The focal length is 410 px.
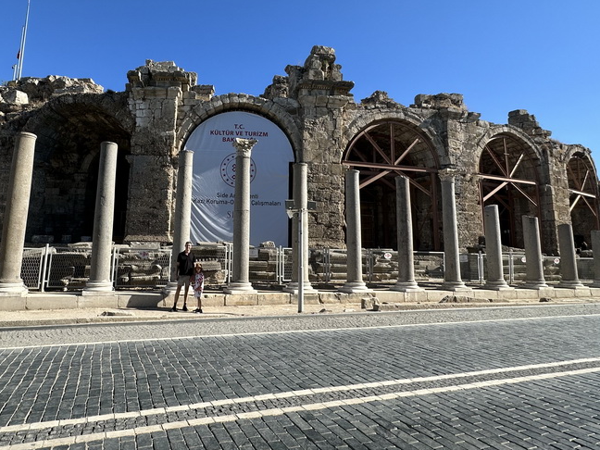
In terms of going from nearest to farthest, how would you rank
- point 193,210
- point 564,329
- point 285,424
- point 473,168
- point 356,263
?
point 285,424
point 564,329
point 356,263
point 193,210
point 473,168

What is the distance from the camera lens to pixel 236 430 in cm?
299

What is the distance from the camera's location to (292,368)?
470cm

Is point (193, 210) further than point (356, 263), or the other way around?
point (193, 210)

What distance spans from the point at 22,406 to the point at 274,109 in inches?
614

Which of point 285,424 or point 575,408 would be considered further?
point 575,408

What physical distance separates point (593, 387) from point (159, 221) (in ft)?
45.1

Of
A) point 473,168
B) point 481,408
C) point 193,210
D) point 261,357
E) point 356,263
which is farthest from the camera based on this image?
point 473,168

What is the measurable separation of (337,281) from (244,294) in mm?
6194

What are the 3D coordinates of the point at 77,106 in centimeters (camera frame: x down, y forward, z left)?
(-525, 1633, 985)

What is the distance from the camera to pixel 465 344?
653 cm

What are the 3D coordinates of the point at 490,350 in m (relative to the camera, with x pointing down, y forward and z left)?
(1.65, 6.19, -2.48)

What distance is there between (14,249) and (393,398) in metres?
8.01

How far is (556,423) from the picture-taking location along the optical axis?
11.6 feet

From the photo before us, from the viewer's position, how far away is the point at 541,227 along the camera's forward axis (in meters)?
23.4

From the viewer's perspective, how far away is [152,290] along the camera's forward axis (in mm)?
11378

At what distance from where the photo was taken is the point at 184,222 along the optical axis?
33.3 ft

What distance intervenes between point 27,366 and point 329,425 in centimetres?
337

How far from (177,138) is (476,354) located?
13670mm

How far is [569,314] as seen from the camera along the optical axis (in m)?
11.1

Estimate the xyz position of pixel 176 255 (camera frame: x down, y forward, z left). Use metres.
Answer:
(0.76, 10.24, 3.23)

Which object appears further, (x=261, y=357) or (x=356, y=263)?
(x=356, y=263)

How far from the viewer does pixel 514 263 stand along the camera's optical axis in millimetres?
18932
